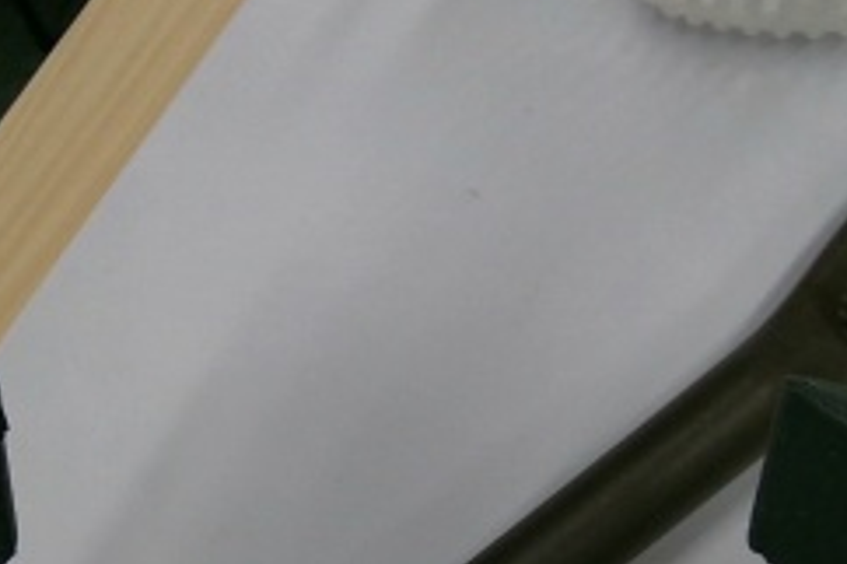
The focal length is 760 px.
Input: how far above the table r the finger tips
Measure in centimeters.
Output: 6.0 centimeters
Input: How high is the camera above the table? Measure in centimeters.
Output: 16.4 centimeters
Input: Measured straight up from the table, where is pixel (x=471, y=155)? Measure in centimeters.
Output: 0.0 centimeters
